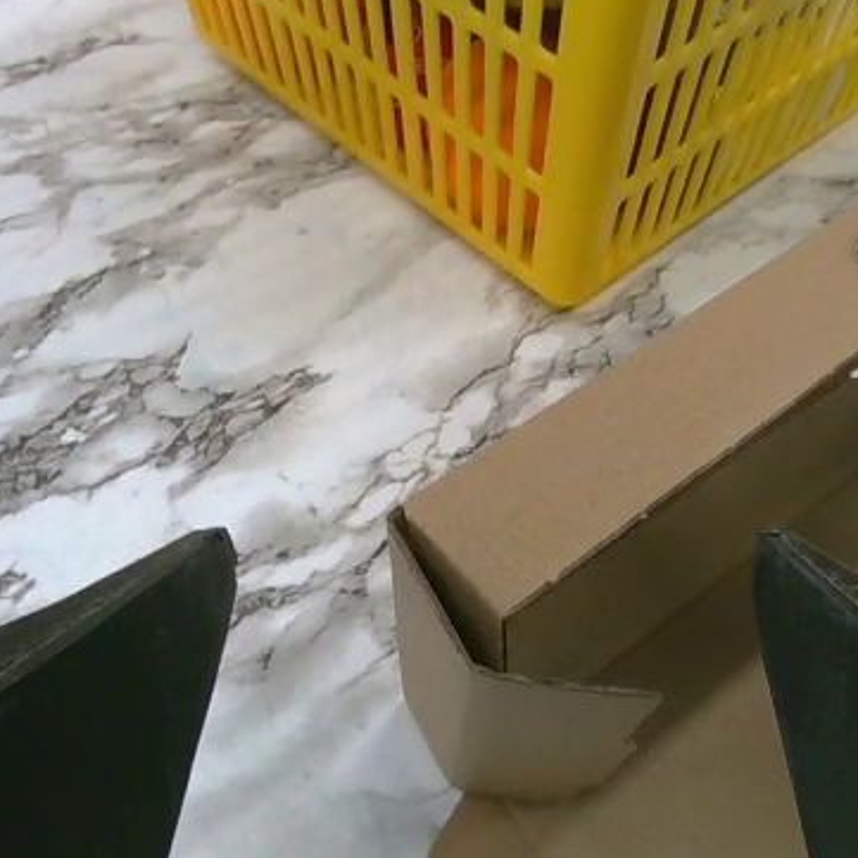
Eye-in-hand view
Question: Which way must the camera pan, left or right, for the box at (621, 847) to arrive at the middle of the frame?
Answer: right

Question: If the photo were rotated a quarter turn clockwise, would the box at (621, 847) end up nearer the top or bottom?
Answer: bottom

